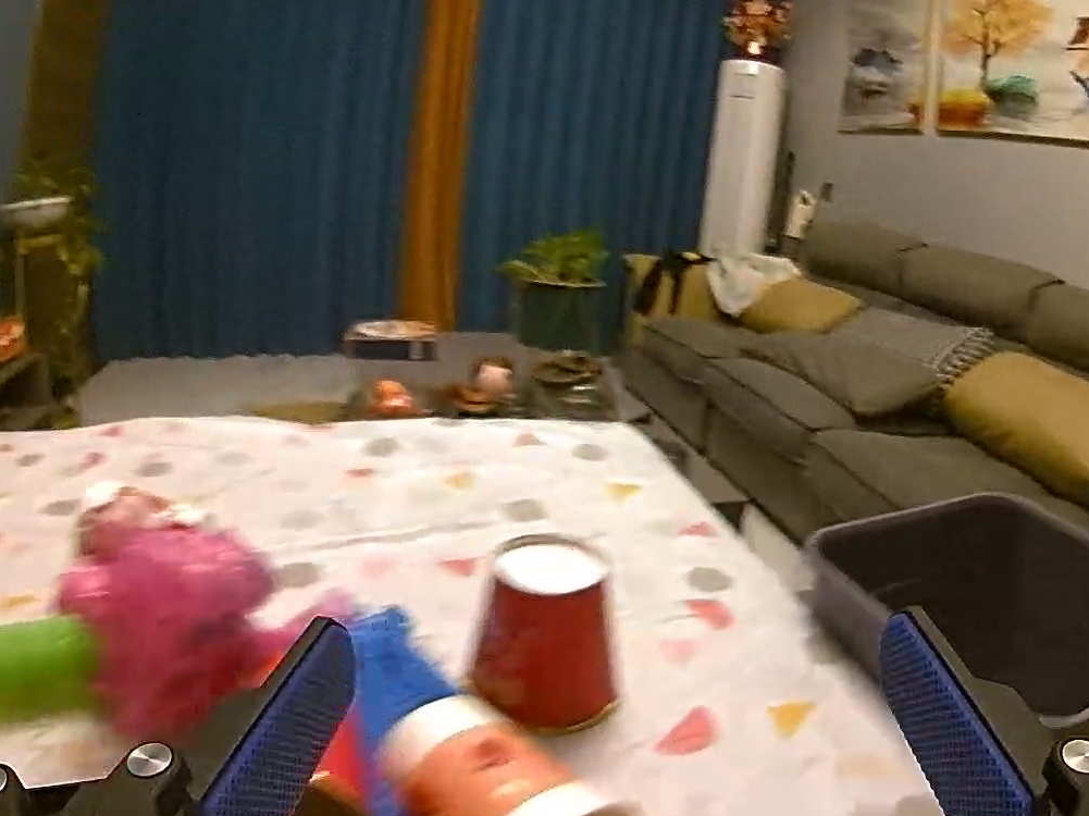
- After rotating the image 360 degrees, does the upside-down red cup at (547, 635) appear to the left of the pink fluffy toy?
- No
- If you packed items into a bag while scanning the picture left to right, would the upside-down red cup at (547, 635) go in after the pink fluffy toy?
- Yes
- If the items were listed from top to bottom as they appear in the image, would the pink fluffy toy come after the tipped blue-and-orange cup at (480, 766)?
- No
